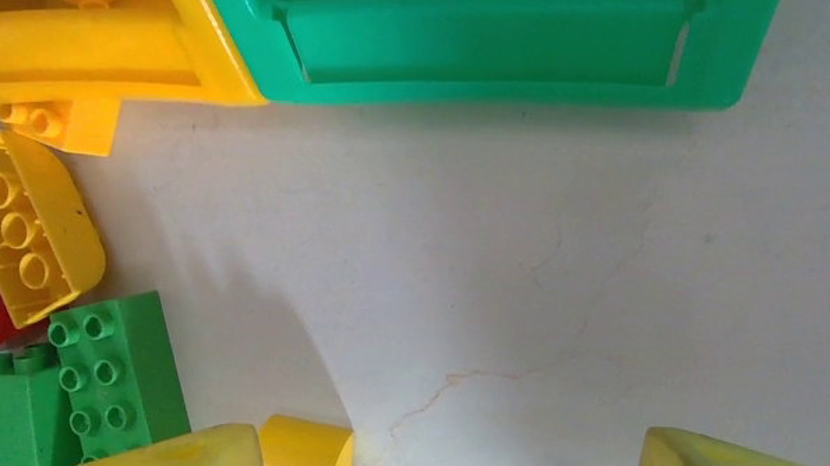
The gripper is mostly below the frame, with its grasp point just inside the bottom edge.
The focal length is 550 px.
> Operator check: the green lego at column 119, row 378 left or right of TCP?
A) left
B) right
A) left
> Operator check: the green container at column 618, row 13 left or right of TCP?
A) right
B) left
A) right
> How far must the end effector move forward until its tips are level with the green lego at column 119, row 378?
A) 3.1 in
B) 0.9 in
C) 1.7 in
A) 3.1 in
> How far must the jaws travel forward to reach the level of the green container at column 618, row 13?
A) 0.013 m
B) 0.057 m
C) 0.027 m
B) 0.057 m
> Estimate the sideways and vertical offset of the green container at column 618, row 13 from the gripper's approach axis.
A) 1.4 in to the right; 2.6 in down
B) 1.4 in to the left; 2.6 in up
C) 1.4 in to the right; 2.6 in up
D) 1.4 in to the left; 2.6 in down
C) 1.4 in to the right; 2.6 in up
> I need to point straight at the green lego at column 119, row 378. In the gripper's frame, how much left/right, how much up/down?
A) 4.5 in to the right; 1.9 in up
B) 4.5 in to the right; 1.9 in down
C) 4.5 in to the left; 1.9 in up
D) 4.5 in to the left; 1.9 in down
D) 4.5 in to the left; 1.9 in down
